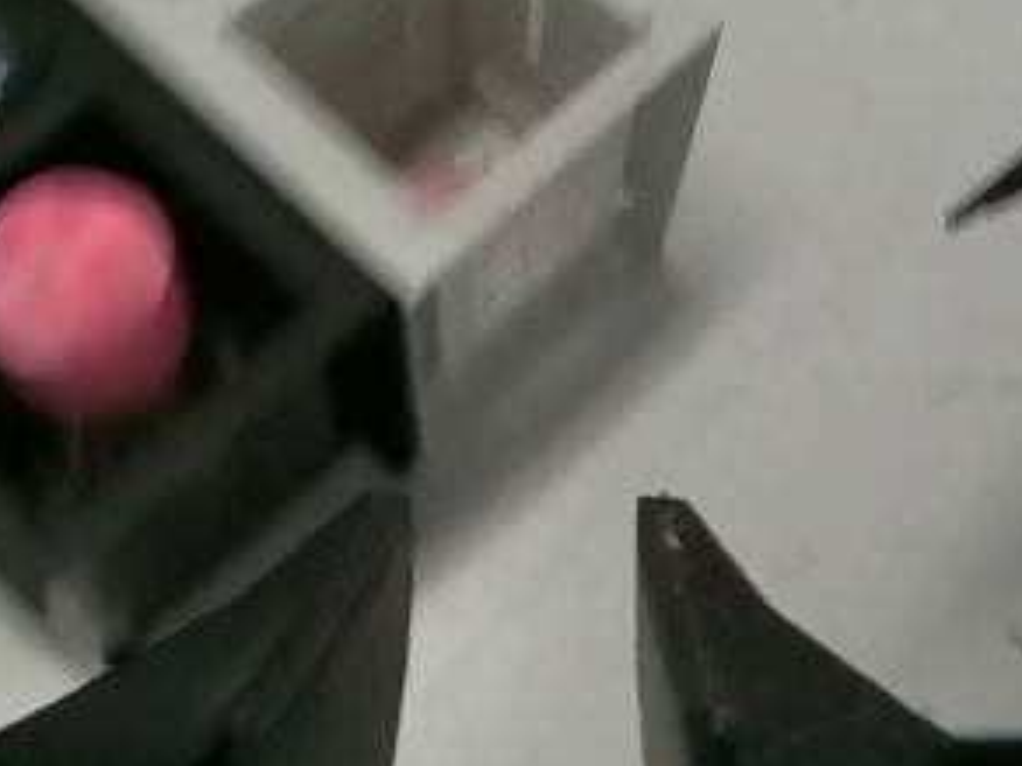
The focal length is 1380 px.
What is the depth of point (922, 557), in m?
0.428
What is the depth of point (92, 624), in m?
0.326
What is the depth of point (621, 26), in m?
0.344
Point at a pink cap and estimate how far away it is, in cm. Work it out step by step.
Pixel: (78, 302)
Edge pixels: (78, 169), (78, 417)
Size in the image = 417 − 169 = 248 px
Real size ≈ 5.4 cm
Distance = focal length × real size / size in the image = 1380 × 5.4 / 248 = 30.0 cm
